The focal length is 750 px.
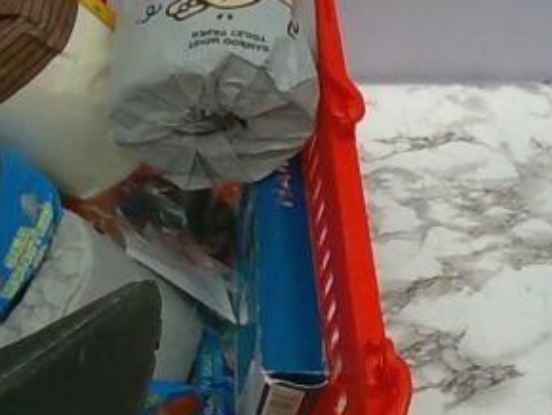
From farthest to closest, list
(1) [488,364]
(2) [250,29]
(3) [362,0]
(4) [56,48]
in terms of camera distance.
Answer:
(3) [362,0]
(1) [488,364]
(4) [56,48]
(2) [250,29]

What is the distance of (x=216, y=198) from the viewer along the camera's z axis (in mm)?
545

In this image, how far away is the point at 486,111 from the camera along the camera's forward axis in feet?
2.472

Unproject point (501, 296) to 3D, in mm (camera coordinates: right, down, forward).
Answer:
(193, 76, 619)

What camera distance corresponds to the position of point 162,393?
16.03 inches

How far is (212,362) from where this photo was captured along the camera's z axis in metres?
0.492

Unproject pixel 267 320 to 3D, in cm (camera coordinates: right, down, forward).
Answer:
(-0.3, 5.8, 38.8)

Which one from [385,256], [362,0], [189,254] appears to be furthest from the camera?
[362,0]

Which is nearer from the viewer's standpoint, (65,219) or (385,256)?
(65,219)

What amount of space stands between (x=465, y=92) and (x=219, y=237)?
1.191 feet

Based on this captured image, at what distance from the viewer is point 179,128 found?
1.346ft

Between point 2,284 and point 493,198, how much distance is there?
0.444 metres

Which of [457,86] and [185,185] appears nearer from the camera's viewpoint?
[185,185]

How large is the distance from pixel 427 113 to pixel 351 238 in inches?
16.38

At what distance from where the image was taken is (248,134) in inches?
16.56

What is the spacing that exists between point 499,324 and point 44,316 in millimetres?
365

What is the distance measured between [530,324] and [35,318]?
0.391m

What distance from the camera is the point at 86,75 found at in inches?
16.80

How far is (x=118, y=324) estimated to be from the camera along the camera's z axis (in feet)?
0.442

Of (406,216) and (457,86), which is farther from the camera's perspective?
(457,86)

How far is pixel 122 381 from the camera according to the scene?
0.445 feet

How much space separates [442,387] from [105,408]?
18.78 inches

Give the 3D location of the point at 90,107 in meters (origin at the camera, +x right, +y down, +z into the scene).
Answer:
(-0.101, -0.055, 0.434)
